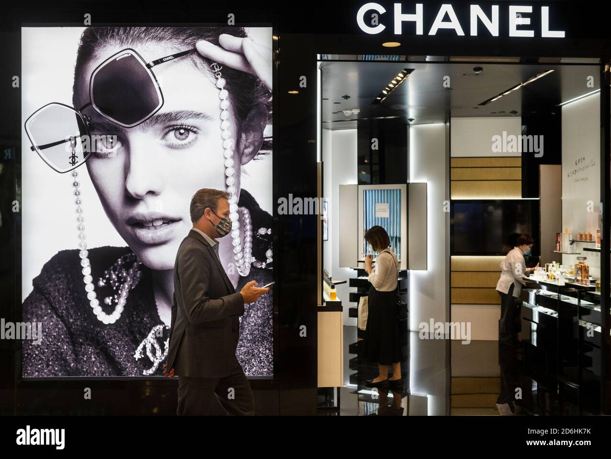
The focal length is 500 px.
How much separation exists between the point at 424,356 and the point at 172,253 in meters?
3.76

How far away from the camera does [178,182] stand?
346cm

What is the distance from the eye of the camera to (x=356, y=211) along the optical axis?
7.80 metres

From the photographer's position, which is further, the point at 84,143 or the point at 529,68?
the point at 529,68

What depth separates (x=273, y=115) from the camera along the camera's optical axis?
345 cm

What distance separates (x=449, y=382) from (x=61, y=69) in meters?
4.32

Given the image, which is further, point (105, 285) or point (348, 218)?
point (348, 218)

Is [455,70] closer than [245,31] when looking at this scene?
No

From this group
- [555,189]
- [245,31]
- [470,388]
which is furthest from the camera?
[555,189]

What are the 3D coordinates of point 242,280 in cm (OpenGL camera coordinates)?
(-44, -35, -351)

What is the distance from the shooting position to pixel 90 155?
3.48 m

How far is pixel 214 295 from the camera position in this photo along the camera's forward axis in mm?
3021

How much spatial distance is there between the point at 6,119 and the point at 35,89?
0.29m

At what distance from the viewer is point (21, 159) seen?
3479 millimetres

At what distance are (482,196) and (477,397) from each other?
3.43 meters

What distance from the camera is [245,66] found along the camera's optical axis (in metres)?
3.46

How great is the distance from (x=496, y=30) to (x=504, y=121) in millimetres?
3894

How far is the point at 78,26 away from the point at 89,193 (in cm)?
114

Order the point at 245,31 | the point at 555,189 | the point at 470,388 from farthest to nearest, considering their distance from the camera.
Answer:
1. the point at 555,189
2. the point at 470,388
3. the point at 245,31

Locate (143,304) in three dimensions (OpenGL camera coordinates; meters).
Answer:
(-1.13, -0.52, -3.50)

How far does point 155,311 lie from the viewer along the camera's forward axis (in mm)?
3510

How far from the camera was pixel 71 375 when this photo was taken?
3498mm

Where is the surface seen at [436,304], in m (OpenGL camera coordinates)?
(1.93, -1.10, -7.39)
